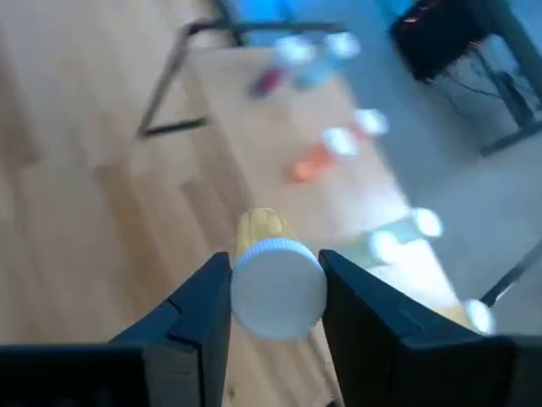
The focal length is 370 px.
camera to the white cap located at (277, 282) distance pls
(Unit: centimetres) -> About 9.3 cm.
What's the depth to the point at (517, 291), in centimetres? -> 242.9 cm from the camera.
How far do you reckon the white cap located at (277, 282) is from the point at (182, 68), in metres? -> About 0.294 m apart.
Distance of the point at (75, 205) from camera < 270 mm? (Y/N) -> N
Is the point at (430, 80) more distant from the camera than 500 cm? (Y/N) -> N
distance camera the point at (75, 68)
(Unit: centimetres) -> It's 42.6 cm away.
